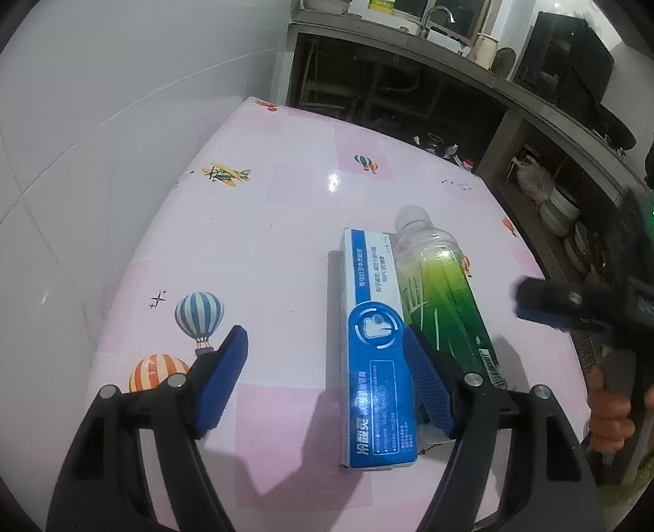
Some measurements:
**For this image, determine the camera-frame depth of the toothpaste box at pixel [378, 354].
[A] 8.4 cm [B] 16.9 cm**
[B] 16.9 cm

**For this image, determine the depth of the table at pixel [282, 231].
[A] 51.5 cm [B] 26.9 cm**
[B] 26.9 cm

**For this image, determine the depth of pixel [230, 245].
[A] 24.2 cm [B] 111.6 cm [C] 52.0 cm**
[A] 24.2 cm

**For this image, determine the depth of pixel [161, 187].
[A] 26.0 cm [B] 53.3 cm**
[A] 26.0 cm

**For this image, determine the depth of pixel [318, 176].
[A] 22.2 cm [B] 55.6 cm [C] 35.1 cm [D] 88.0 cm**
[C] 35.1 cm

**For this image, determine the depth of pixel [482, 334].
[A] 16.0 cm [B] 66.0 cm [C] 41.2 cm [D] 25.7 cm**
[A] 16.0 cm

